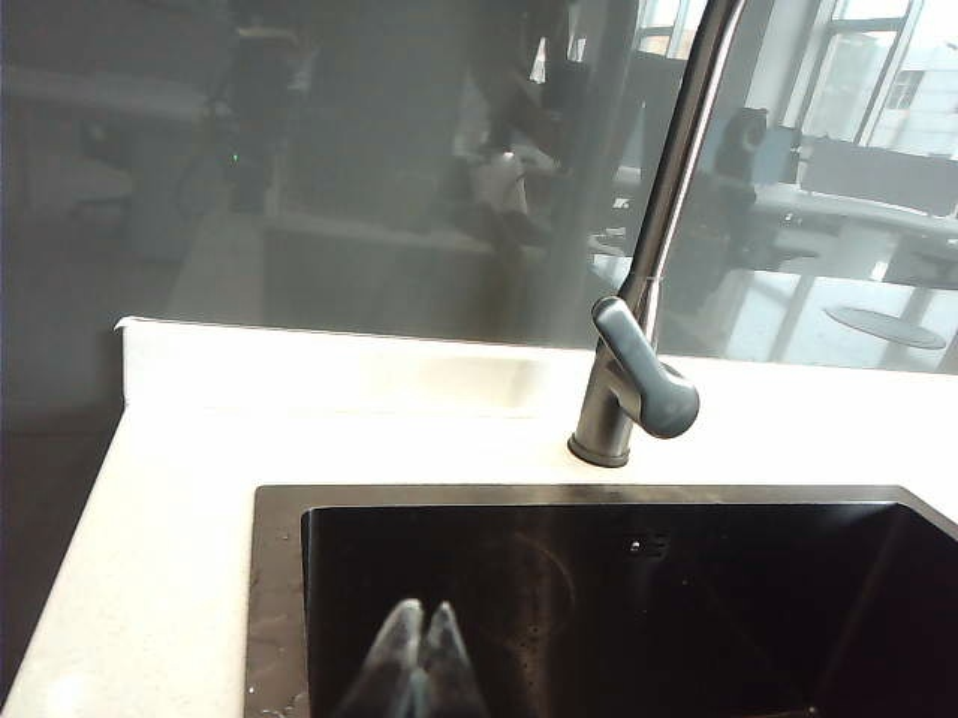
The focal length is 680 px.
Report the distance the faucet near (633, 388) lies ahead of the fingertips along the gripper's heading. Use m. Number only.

0.305

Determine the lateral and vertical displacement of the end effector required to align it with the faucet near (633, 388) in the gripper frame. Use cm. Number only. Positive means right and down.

(9.6, 14.5)

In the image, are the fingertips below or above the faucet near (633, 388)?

below

